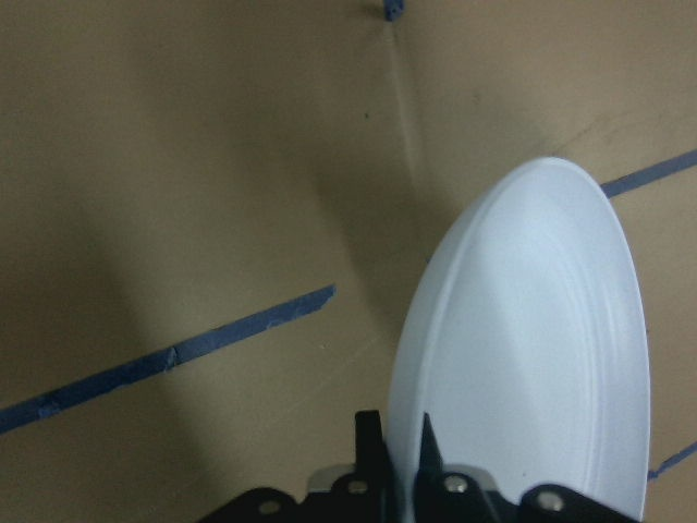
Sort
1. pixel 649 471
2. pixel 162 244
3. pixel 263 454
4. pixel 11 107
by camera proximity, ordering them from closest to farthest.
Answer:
pixel 11 107 < pixel 162 244 < pixel 263 454 < pixel 649 471

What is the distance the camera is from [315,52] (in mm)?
214

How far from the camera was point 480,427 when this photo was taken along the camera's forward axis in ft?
0.64

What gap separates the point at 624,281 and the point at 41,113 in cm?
26.0

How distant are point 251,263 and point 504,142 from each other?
0.468 ft

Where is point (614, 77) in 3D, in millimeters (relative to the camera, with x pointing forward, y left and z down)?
(278, -145, -102)

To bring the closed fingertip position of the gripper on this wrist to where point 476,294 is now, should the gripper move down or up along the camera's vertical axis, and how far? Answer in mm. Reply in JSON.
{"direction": "up", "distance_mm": 46}

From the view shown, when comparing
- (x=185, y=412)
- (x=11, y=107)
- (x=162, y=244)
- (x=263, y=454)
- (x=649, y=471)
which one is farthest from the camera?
(x=649, y=471)

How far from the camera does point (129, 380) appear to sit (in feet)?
0.72

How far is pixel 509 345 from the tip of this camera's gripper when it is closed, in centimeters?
7.3

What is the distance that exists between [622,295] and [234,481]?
212mm

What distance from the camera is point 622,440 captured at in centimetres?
24.6

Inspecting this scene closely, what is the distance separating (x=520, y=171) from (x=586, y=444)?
0.452 feet

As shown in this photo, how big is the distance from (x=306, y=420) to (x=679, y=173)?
0.897 feet

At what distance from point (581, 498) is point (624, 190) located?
246 mm

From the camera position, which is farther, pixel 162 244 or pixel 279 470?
pixel 279 470

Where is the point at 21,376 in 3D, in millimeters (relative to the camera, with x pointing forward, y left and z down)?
(204, 134, 46)

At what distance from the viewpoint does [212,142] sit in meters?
0.21

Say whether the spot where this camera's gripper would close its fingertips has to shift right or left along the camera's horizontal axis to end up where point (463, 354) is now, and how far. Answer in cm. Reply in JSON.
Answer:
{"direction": "right", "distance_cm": 2.9}

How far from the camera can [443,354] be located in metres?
0.18

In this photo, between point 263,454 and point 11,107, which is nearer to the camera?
point 11,107

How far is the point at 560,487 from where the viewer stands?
0.353ft

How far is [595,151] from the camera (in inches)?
11.26

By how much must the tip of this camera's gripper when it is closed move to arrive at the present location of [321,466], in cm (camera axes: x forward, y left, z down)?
(11.0, 2.8, 5.1)

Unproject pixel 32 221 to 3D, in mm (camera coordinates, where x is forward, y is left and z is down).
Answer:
(192, 121, -16)

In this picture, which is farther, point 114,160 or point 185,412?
point 185,412

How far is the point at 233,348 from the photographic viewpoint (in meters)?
0.23
